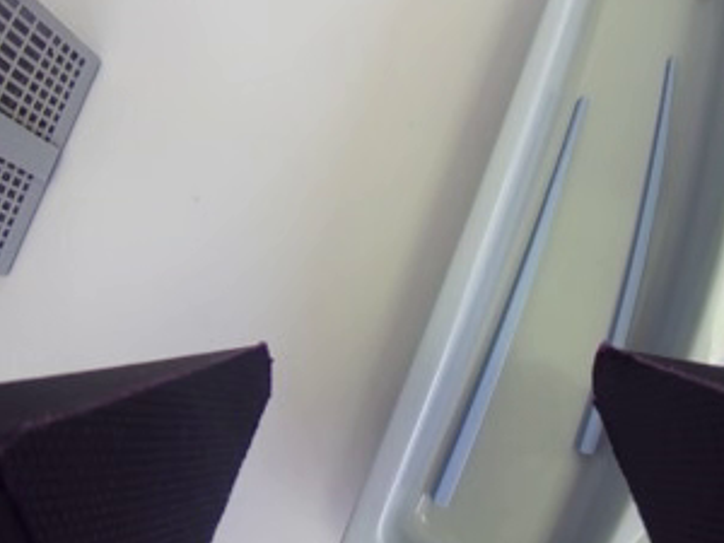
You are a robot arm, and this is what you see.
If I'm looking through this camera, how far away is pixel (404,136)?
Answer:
Relative to the camera, pixel (404,136) sits at a depth of 9 in.
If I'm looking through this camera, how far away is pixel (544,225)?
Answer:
Relative to the camera, pixel (544,225) sits at a depth of 8 in.
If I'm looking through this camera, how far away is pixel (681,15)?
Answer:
Relative to the camera, pixel (681,15) sits at a depth of 8 in.
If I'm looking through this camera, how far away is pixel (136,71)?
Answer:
Relative to the camera, pixel (136,71) sits at a depth of 11 in.
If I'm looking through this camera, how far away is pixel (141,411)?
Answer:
Relative to the camera, pixel (141,411) sits at a depth of 3 in.
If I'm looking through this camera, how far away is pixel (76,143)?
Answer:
Relative to the camera, pixel (76,143) sits at a depth of 11 in.
